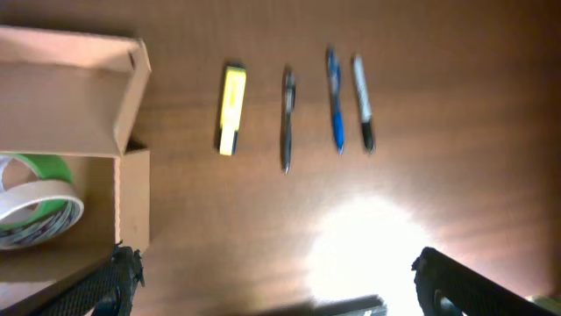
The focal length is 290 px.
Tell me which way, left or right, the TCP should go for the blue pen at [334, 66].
right
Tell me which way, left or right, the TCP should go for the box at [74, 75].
left
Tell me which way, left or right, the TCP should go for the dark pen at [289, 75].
right
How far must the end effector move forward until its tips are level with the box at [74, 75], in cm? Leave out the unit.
26.7
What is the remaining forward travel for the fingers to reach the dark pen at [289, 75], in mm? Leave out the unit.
334
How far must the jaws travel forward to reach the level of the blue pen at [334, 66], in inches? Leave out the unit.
13.6
